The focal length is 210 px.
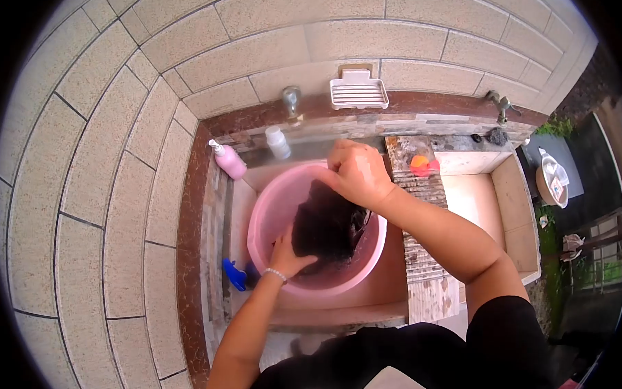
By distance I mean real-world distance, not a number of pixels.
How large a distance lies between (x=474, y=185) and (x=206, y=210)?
3.889 ft

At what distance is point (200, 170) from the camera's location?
1.790 feet

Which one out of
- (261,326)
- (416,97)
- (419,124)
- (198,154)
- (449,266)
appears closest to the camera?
(449,266)

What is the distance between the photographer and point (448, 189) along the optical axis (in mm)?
948

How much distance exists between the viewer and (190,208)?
0.486 metres

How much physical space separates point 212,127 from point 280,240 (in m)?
0.395

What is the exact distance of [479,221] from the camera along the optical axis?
37.50 inches

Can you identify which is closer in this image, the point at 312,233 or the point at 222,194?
the point at 312,233

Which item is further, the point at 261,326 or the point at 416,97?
the point at 416,97

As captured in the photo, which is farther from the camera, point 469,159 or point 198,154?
point 469,159

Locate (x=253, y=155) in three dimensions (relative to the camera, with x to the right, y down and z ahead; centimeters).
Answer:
(-20.5, -14.1, 73.6)

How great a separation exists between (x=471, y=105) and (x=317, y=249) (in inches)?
25.70

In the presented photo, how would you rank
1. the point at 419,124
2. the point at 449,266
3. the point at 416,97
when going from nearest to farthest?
1. the point at 449,266
2. the point at 416,97
3. the point at 419,124

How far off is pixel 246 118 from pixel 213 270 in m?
0.448

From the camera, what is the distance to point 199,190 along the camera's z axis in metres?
0.532

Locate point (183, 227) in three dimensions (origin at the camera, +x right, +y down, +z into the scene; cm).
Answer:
(-31.2, 7.7, 44.9)

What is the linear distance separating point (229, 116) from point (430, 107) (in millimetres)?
583

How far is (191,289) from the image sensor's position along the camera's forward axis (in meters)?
0.424

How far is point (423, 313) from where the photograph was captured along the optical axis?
45.0cm

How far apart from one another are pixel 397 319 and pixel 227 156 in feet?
2.211

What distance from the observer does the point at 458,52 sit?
0.313 meters

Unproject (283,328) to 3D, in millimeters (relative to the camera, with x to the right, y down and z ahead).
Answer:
(-79, 370, 500)

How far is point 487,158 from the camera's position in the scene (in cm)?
62.4
